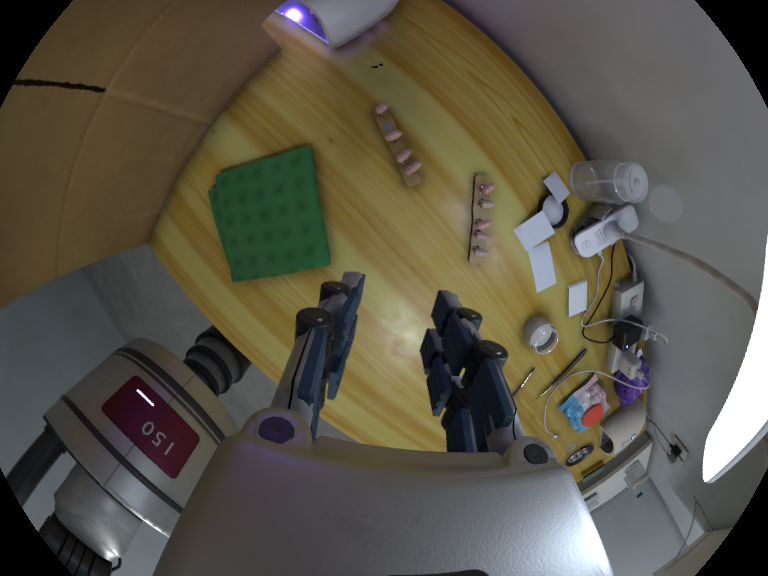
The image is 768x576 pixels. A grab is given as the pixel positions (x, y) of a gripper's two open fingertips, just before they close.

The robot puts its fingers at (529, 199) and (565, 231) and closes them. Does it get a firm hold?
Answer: Yes

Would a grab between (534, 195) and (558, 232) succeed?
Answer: Yes

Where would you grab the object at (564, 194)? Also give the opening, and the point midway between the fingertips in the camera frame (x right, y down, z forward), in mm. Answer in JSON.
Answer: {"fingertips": [[531, 200], [565, 228]], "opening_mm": 71, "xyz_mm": [225, -99, 286]}

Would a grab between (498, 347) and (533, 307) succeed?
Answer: No

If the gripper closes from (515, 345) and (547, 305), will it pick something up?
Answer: Yes

